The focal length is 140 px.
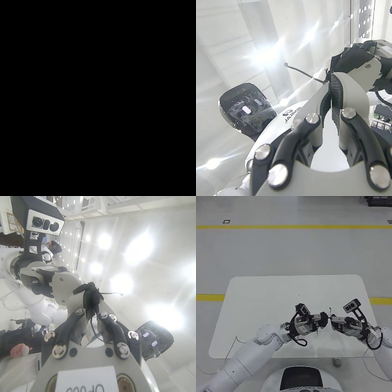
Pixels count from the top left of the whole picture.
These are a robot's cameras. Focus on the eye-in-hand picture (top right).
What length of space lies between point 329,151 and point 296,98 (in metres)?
5.518

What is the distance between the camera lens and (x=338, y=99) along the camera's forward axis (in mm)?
98

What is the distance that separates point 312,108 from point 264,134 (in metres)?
0.401

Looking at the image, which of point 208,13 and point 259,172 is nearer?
point 259,172

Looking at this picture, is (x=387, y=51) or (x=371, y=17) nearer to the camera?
(x=387, y=51)

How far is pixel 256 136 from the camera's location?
611 mm

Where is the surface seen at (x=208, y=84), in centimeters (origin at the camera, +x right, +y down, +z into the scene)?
(-218.4, -42.8, 439.8)

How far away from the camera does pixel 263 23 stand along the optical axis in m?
4.731

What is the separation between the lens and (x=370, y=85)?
0.145 meters

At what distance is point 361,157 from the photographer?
0.066 meters

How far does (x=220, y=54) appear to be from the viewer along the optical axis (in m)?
4.373

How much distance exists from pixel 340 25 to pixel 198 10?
550.5 centimetres

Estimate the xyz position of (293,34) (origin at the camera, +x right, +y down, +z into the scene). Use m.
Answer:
(-0.006, -2.470, 5.114)

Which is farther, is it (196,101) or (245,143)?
(245,143)

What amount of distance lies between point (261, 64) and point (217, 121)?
6.788ft

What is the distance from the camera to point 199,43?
158.93 inches

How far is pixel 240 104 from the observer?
2.030 ft
